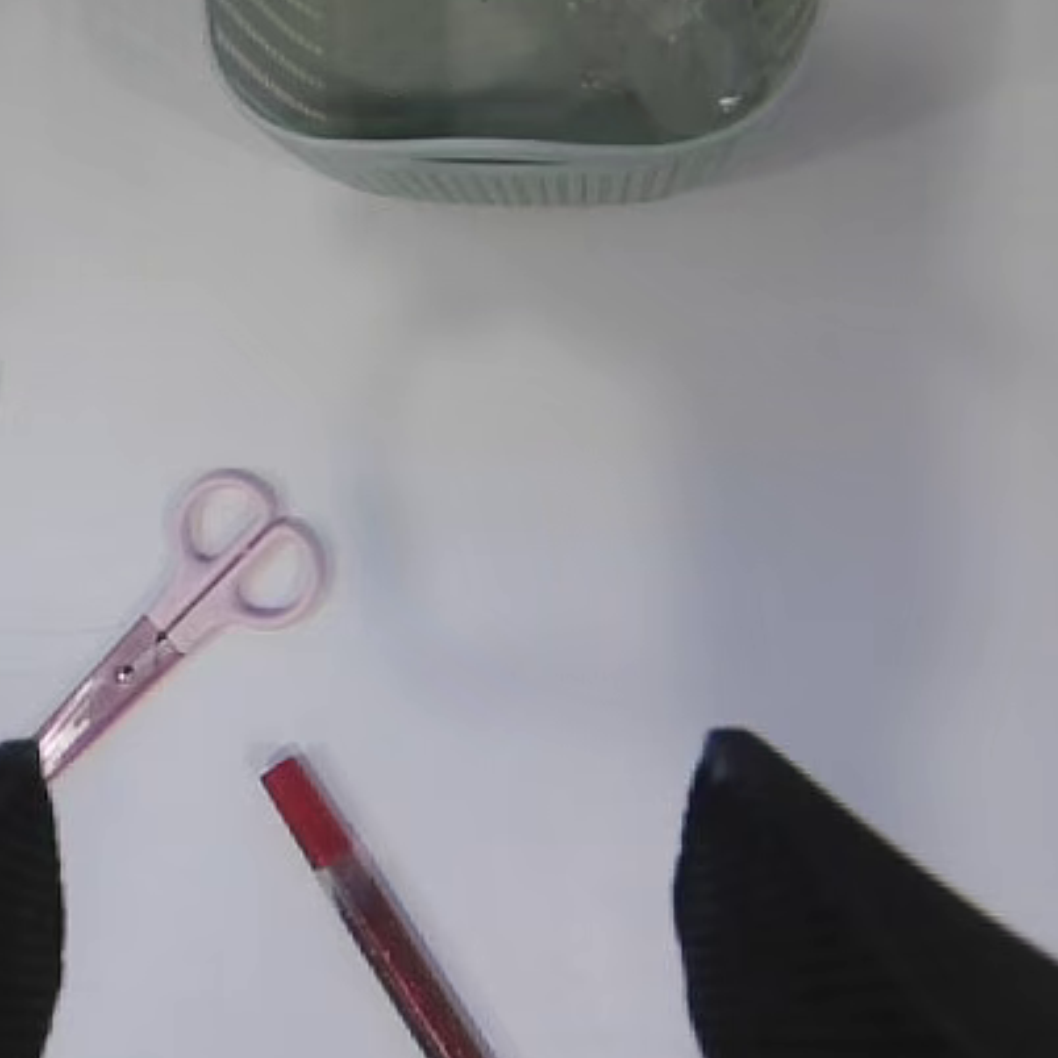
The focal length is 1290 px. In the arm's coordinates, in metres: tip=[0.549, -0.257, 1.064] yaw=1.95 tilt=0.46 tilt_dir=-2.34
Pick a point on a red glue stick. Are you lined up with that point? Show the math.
Red glue stick: at (396, 959)
Where the gripper would land: (526, 577)
Offset right in the image ~ -0.038 m
Offset up in the image ~ -0.111 m
Image right, in the arm's axes = (cos(yaw), sin(yaw)) = (cos(1.95), sin(1.95)) = (-0.370, 0.929)
Image up, in the arm's axes = (-sin(yaw), cos(yaw)) = (-0.929, -0.370)
Move = offset right * image right + offset up * image up = -0.038 * (-0.370, 0.929) + (-0.111) * (-0.929, -0.370) = (0.117, 0.006) m
New position = tip + move = (0.549, -0.257) + (0.117, 0.006) = (0.666, -0.251) m
Distance to move = sqrt(0.117**2 + 0.006**2) = 0.117 m
Lined up (within 0.02 m)? 0.117 >= 0.02, so no
